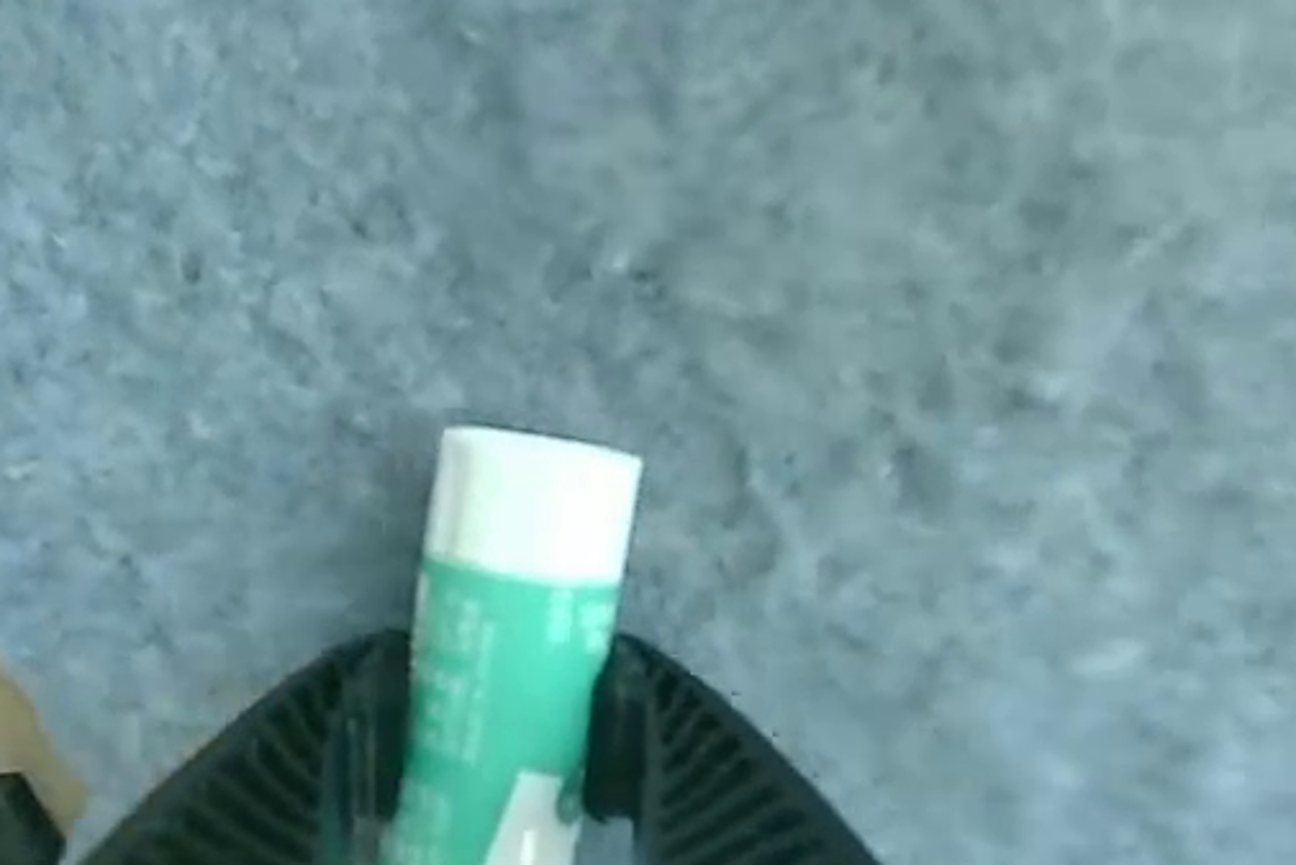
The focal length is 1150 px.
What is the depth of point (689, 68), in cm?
13.9
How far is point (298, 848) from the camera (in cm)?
9.2
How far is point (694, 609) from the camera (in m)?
0.150
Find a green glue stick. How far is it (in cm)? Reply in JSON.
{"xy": [504, 607], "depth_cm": 11.5}
